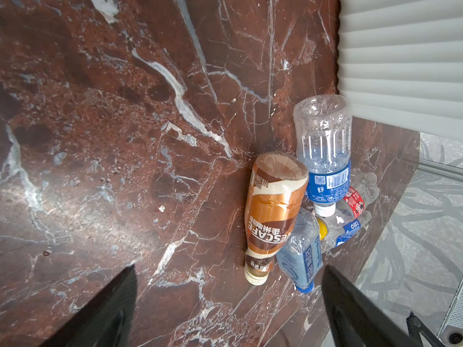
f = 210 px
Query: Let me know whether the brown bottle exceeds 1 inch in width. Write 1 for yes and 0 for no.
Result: 1
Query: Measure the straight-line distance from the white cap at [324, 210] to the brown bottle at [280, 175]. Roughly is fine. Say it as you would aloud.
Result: Six inches.
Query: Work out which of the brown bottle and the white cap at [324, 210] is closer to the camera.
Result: The brown bottle.
